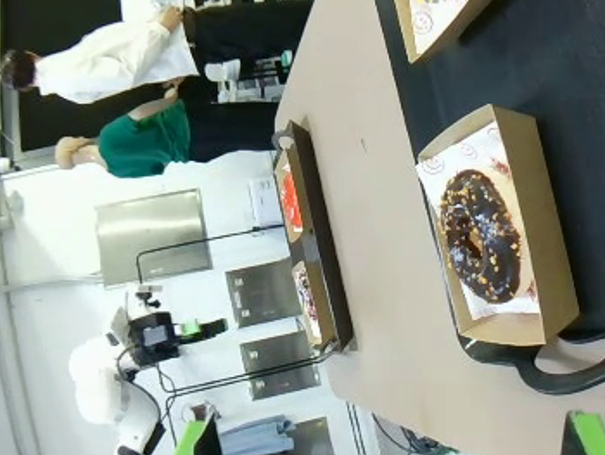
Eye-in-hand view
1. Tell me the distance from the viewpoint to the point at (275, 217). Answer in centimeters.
Relative to the camera, the point at (275, 217) sits at a depth of 459.2 centimeters.
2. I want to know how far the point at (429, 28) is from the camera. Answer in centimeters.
The distance between the lens and the point at (429, 28) is 42.1 centimeters.
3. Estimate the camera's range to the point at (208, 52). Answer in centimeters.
The camera is separated from the point at (208, 52) by 262.3 centimeters.
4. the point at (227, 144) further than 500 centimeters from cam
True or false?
false
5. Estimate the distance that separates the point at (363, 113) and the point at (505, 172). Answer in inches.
The point at (363, 113) and the point at (505, 172) are 14.8 inches apart.
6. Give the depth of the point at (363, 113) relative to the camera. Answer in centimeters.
Seen from the camera, the point at (363, 113) lies at a depth of 71.6 centimeters.
